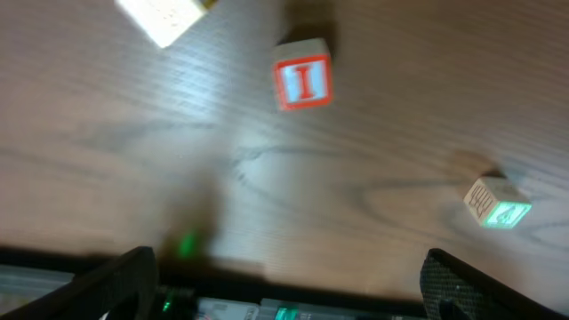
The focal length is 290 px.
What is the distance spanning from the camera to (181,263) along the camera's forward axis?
1.055ft

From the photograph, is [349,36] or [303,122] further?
[303,122]

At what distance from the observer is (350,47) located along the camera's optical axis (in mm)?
179

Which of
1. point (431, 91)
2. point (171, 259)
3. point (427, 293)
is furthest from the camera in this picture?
point (171, 259)

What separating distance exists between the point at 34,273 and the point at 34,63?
25.3 centimetres

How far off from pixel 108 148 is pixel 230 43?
5.21 inches

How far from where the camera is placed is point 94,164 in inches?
9.22

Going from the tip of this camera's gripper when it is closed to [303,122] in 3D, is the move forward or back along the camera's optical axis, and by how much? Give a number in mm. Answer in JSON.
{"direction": "forward", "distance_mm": 117}

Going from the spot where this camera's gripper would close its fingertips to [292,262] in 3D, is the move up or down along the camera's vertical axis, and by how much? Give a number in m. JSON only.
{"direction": "down", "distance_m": 0.080}

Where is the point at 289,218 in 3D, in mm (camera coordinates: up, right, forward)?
(-55, 2, 276)

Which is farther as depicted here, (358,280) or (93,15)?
(358,280)

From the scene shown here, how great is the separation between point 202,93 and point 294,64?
2.96 inches

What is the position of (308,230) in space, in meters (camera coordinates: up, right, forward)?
(-0.070, 0.021, 0.288)

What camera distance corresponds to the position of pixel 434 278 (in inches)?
3.43

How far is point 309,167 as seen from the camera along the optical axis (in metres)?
0.238

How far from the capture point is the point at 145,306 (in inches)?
3.50

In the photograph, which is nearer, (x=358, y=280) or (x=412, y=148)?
(x=412, y=148)

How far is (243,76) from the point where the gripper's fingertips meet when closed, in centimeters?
13.3

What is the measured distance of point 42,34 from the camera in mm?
173

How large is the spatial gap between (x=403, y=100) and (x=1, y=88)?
27.5cm

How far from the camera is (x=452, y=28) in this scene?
172mm

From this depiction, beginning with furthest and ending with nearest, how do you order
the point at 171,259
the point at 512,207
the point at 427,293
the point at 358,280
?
the point at 358,280 > the point at 171,259 > the point at 512,207 > the point at 427,293

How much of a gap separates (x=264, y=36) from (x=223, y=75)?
0.121 ft

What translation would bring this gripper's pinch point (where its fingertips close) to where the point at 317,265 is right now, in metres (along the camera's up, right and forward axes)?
(-0.085, 0.036, 0.230)

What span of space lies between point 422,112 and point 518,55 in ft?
0.213

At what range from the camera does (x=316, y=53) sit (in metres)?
0.156

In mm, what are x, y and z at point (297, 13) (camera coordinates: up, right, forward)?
(85, 6, 167)
